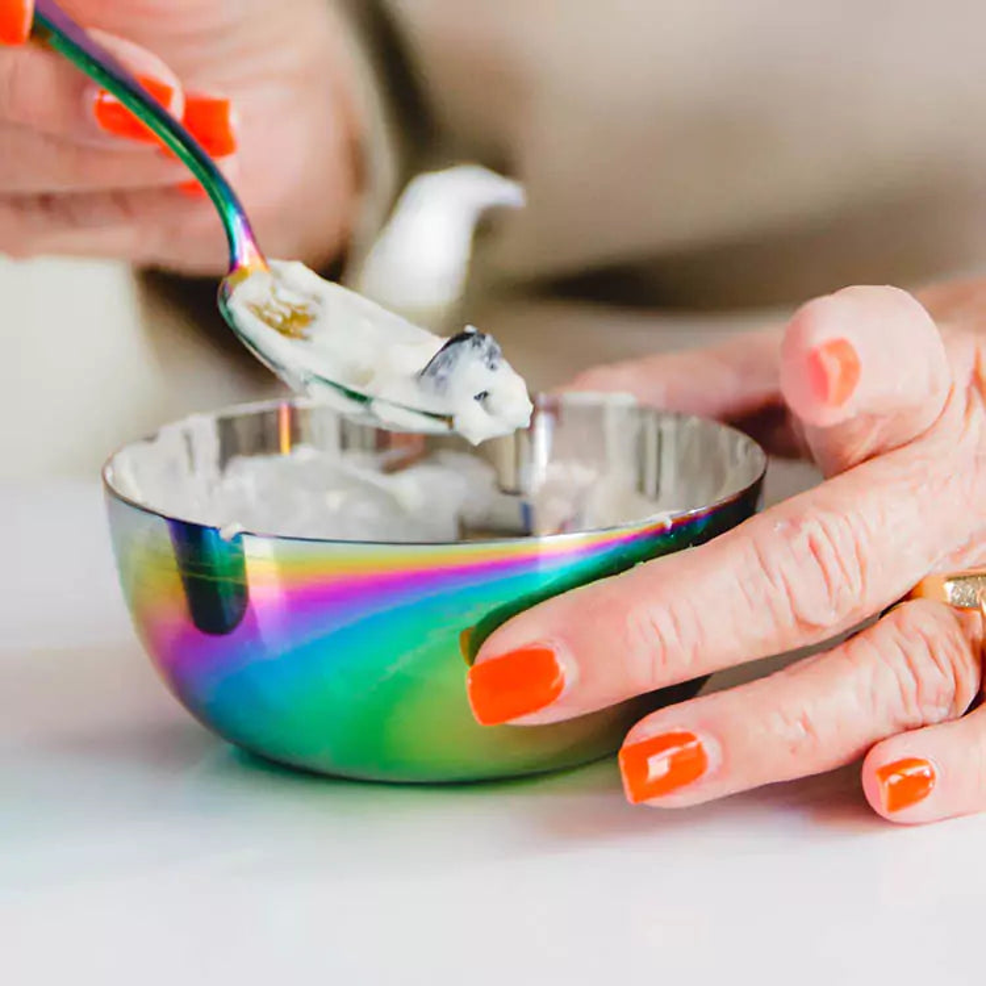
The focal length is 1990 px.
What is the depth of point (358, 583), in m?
0.32
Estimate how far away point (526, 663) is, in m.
0.32
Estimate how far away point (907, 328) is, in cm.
34.0
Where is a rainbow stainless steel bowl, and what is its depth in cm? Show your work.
Pixel: (393, 604)
Edges: (136, 625), (756, 504)
Size in pixels = √((756 − 136)² + (625 − 504)²) = 632 px
True size ≈ 10.6 cm
Depth = focal length × true size / size in pixels = 1990 × 10.6 / 632 = 33.4 cm
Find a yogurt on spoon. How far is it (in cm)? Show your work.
Pixel: (375, 355)
Edges: (228, 297), (530, 418)
Size in pixels = √((530 − 228)² + (418 − 297)²) = 325 px
True size ≈ 6.2 cm
Depth = focal length × true size / size in pixels = 1990 × 6.2 / 325 = 38.0 cm
